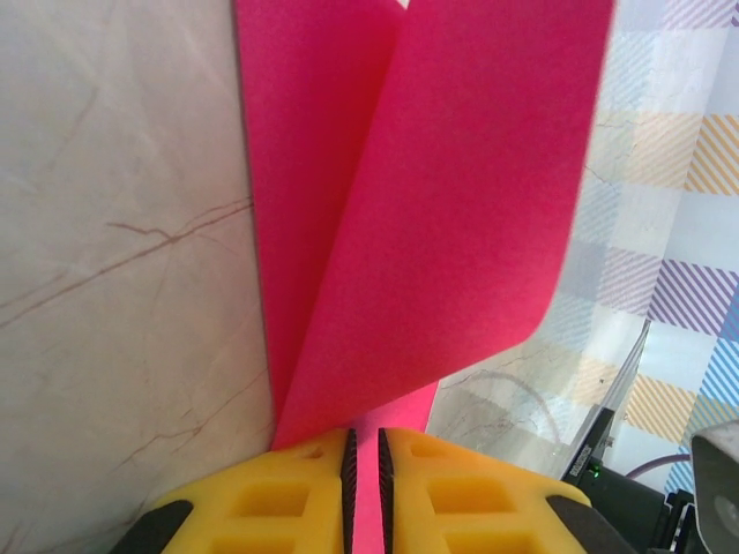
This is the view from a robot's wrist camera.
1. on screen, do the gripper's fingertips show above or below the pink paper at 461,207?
Below
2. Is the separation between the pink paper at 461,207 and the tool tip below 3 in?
Yes
